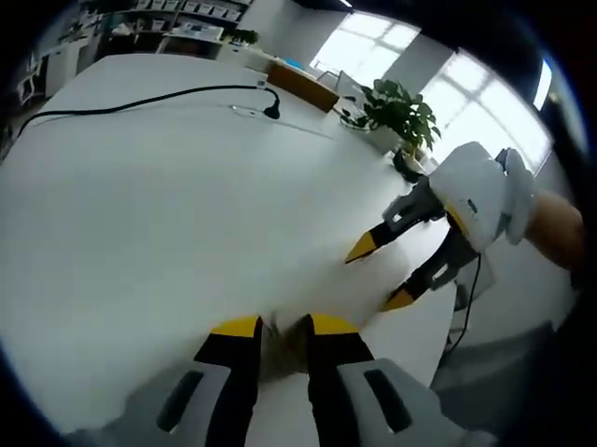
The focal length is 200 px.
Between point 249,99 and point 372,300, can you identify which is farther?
point 249,99

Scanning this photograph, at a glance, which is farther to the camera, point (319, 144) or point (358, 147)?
point (358, 147)

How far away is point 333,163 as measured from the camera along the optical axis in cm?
38.7

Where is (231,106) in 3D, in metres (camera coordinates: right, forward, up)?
(-0.122, 0.332, 0.240)

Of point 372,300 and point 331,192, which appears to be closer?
point 372,300

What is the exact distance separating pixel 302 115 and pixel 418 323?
576 mm

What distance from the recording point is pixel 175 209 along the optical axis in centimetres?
15.5

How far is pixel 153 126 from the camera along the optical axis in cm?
19.5

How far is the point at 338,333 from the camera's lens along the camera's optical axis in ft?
0.277

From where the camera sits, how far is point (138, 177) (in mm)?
148

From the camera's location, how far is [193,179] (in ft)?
0.605

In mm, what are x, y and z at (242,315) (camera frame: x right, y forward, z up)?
(-38, 134, -67)

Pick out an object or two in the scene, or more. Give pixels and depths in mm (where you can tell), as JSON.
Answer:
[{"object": "cable", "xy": [140, 101]}, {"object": "plant", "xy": [396, 107], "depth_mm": 656}]

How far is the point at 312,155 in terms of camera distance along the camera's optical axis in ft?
1.180

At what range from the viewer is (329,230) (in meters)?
0.247

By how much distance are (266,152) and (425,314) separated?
37.6 centimetres

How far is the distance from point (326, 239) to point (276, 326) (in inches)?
5.08

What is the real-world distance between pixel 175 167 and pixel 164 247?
98 millimetres
